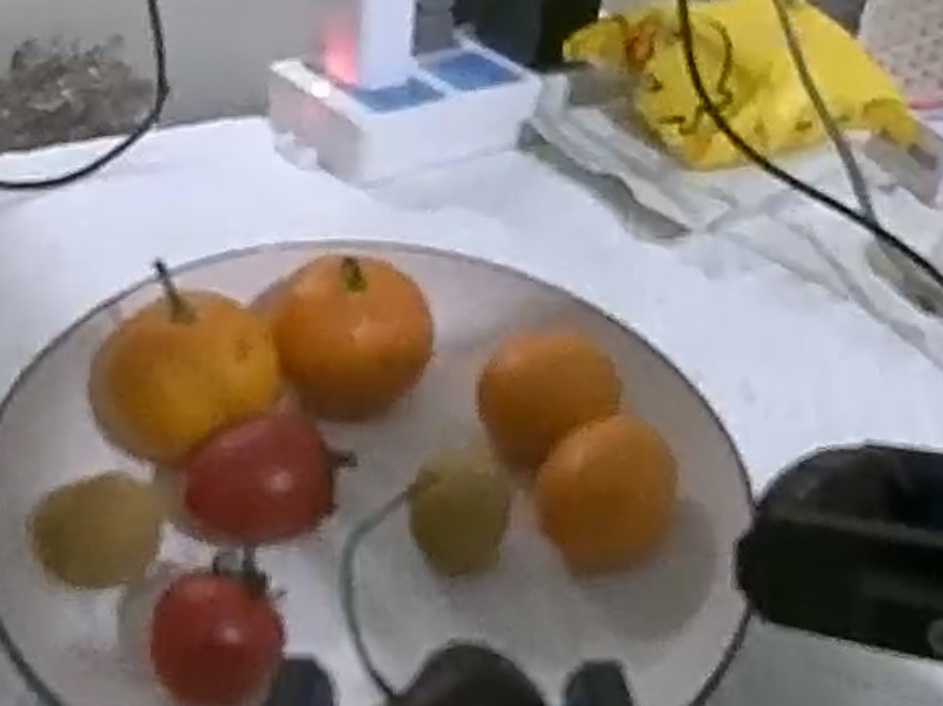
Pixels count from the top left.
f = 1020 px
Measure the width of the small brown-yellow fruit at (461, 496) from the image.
It's about 2.3 cm across.
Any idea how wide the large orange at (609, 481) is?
Best guess: 3.4 cm.
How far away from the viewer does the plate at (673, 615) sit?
21.9 cm from the camera.
